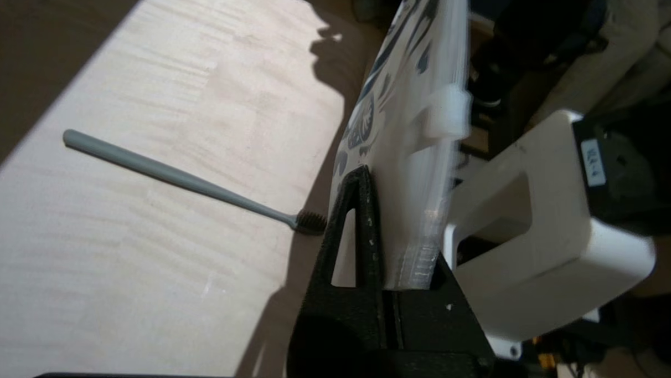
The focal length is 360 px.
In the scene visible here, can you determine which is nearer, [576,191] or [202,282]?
[202,282]

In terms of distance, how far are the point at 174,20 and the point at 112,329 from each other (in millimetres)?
244

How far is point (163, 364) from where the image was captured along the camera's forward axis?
0.197m

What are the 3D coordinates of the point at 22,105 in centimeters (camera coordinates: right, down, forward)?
(-20.0, -5.4, 23.2)

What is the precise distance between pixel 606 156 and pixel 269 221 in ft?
0.813

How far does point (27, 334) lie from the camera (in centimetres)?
18.3

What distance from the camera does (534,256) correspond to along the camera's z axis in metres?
0.282

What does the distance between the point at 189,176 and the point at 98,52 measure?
0.400 ft

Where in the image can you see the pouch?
(400, 151)

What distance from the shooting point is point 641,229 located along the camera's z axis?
9.30 inches

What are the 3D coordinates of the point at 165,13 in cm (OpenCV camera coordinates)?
(-14.3, -14.8, 30.4)

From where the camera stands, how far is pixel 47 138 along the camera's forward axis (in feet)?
0.748

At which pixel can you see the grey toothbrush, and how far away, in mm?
[175, 175], 240 mm

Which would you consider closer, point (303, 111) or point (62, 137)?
point (62, 137)

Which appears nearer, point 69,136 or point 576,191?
point 69,136

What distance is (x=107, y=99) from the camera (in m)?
0.253

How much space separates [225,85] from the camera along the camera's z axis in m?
0.293

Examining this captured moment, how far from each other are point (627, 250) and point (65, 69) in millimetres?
410

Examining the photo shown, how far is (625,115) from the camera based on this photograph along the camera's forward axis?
262 millimetres
